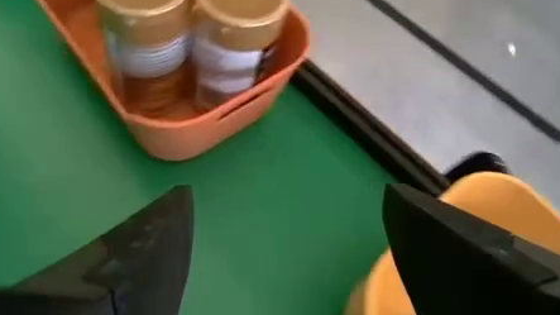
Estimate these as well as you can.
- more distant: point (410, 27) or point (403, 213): point (410, 27)
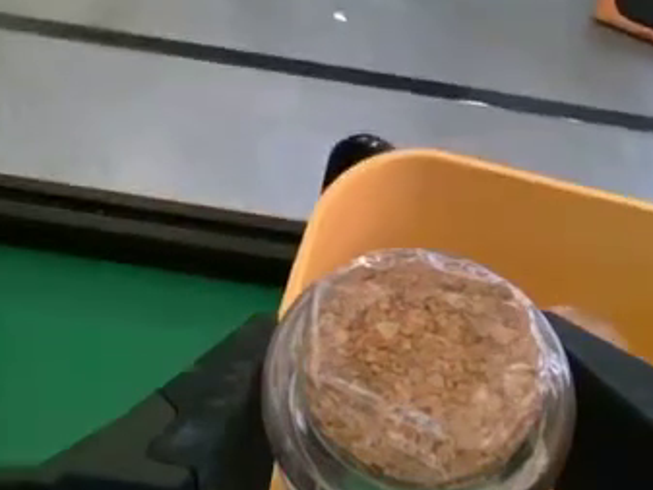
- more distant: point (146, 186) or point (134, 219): point (146, 186)
